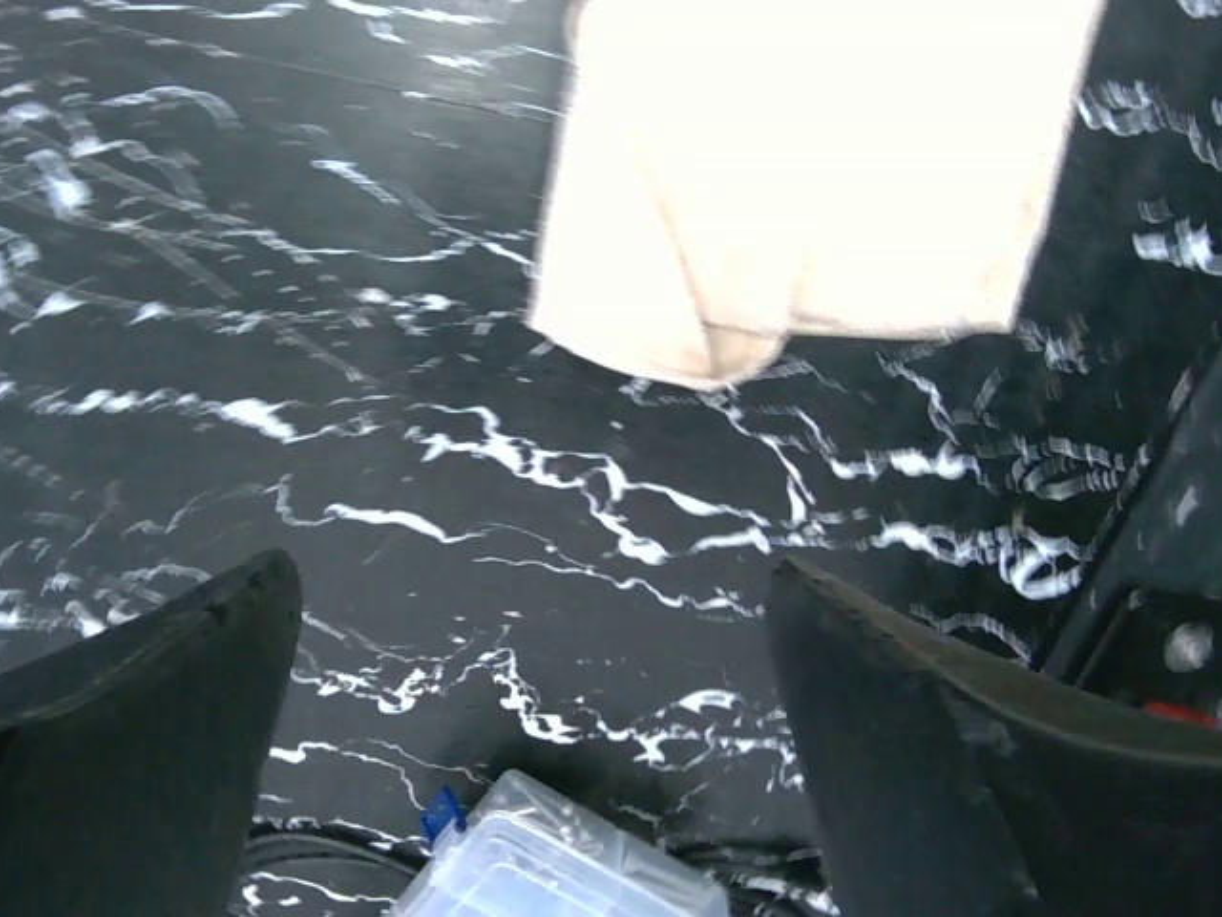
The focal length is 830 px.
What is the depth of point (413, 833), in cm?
42.2
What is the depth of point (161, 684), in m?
0.09
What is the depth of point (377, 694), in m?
0.38
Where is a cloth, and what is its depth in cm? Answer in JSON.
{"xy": [808, 153], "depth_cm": 26.4}
